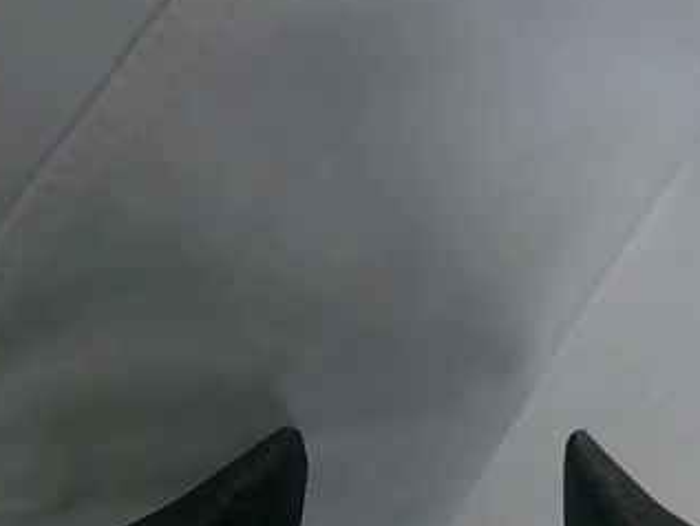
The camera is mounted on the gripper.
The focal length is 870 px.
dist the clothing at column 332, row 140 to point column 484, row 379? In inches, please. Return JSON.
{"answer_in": 2.5}
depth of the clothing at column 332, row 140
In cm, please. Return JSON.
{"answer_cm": 15.0}
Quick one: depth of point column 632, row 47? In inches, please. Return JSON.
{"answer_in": 6.8}
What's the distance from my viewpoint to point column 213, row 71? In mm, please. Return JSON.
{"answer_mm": 138}
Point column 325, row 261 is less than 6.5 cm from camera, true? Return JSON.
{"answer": false}
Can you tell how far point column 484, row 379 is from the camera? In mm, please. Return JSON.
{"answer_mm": 181}
